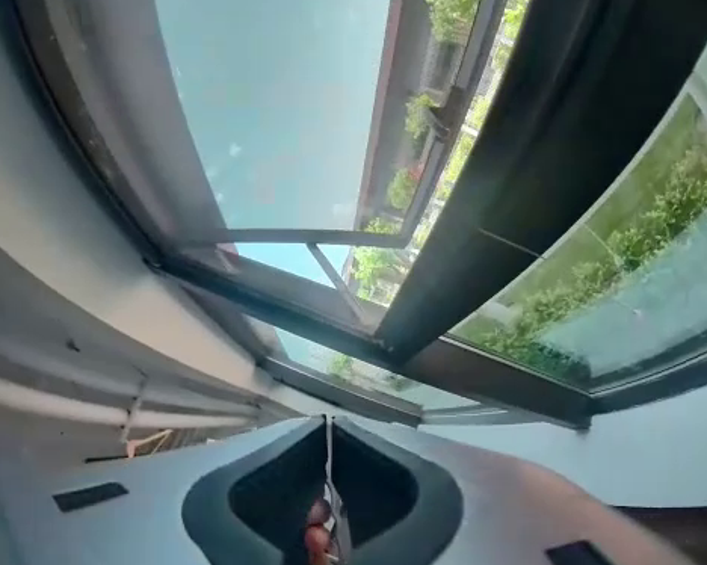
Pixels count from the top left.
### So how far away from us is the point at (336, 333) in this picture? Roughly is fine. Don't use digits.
Five hundred thirty-six millimetres.

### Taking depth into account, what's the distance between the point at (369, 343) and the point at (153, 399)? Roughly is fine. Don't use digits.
One thousand three hundred thirty-three millimetres.

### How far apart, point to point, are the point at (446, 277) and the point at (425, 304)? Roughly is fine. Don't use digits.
Seventy-four millimetres.

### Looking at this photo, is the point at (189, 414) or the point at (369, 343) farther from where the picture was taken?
The point at (189, 414).

